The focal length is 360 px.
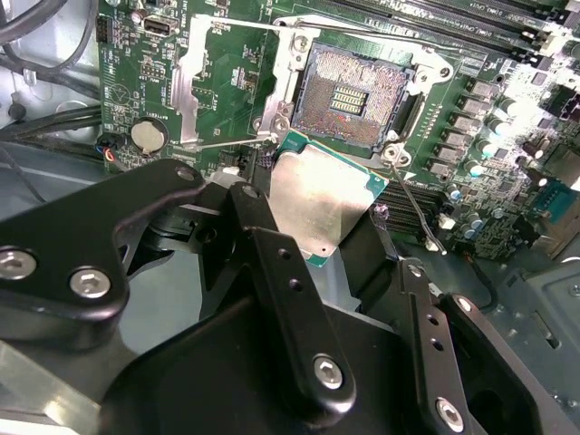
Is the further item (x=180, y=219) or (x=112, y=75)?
(x=112, y=75)

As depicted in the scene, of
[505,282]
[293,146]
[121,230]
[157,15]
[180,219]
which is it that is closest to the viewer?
[121,230]

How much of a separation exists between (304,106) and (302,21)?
1.74 inches

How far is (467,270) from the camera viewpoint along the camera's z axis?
259mm

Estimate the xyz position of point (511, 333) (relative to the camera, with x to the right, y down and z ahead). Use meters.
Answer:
(0.138, 0.074, 0.219)

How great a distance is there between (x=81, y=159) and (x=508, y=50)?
0.27 metres

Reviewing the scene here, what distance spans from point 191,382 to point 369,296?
75 millimetres

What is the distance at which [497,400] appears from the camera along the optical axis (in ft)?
0.29

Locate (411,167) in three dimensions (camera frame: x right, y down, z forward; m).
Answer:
(0.080, -0.031, 0.234)

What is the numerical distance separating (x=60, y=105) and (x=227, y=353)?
0.23 m

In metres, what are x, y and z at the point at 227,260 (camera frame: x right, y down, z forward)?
(-0.018, 0.013, 0.106)

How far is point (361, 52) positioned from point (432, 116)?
0.06 m

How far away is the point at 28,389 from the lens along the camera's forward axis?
2.42 inches

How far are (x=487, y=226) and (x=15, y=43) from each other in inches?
12.82

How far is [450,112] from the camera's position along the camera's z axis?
21.3cm

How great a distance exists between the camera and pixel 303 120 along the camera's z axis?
0.21m

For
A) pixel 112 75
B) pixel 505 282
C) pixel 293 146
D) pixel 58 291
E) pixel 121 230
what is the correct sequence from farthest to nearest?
pixel 505 282 > pixel 112 75 > pixel 293 146 > pixel 121 230 > pixel 58 291

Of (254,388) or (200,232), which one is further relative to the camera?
(200,232)

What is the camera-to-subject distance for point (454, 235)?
10.43 inches

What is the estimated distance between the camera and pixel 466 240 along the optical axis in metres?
0.27

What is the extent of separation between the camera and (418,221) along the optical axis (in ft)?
0.84

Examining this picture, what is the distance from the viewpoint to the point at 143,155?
0.23 metres

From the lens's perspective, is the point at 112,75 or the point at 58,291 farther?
the point at 112,75
